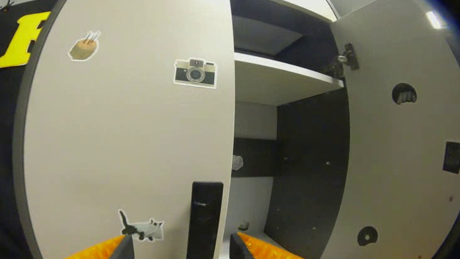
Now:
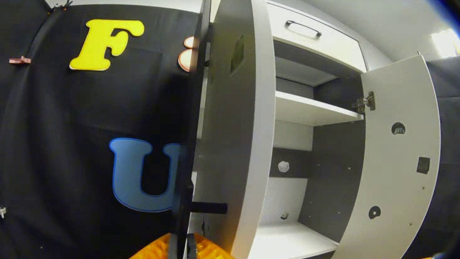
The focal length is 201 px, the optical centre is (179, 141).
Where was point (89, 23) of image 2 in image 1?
[20, 20]
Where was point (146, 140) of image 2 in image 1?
hidden
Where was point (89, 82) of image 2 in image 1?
[13, 79]
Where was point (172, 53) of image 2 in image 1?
hidden
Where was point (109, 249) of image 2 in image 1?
hidden
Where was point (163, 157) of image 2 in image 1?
hidden
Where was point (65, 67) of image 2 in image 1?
out of view
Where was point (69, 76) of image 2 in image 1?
out of view
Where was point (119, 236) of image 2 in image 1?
hidden
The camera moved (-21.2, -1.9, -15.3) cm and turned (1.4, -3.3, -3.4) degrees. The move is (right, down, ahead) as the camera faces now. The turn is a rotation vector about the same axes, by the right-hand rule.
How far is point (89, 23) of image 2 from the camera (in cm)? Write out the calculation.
In image 1: (20, 20)
Lens distortion: too large to triangulate
Depth ≈ 71.4 cm
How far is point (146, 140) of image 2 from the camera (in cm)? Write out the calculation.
In image 1: hidden, so can't triangulate
Depth ≈ 73.8 cm
